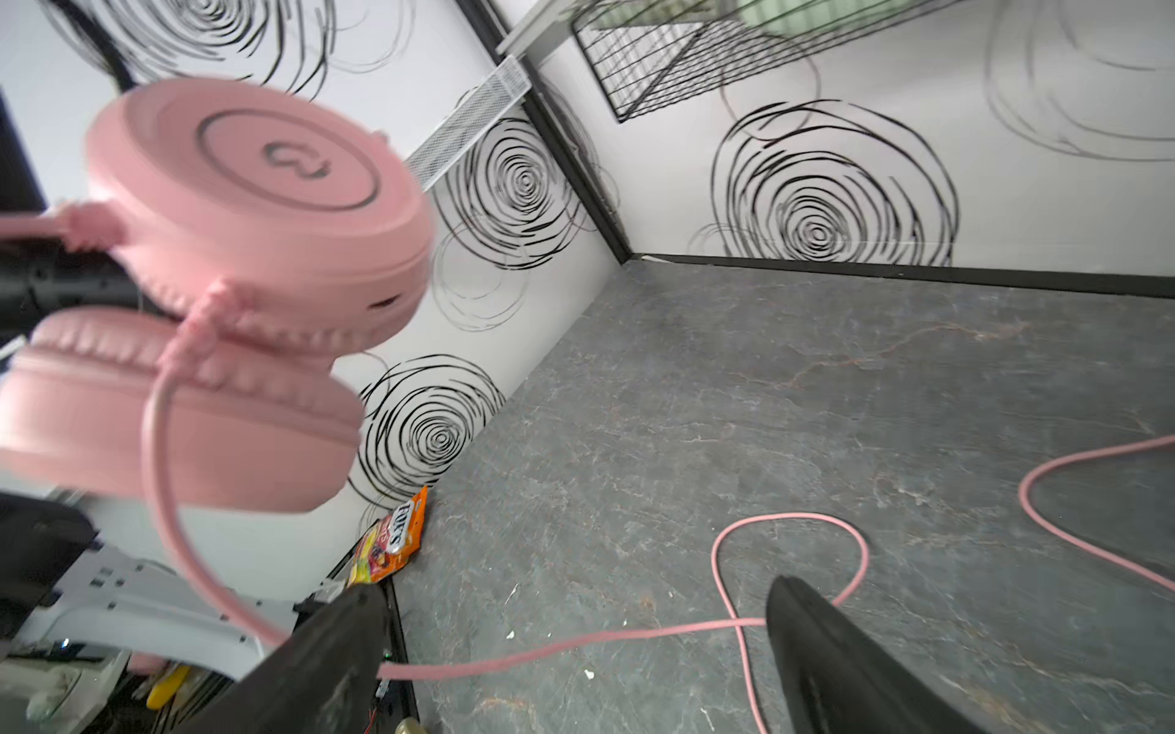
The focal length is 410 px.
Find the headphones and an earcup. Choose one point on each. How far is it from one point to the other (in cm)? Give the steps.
Headphones: pixel (246, 189), depth ~ 13.1 cm
Earcup: pixel (263, 421), depth ~ 13.5 cm
Offset across the image ~ 7.0 cm
Depth offset = 13.5 - 13.1 = 0.4 cm
Total distance = sqrt(offset across the image**2 + depth offset**2) = sqrt(7.0**2 + 0.4**2) = 7.0 cm
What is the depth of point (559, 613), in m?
0.450
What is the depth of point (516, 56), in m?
0.674
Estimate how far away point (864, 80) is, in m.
0.406
